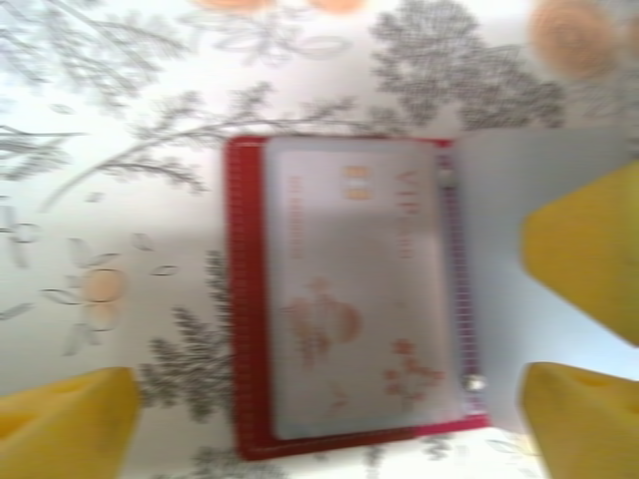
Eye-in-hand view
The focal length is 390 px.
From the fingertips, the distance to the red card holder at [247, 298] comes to 4.5 cm.
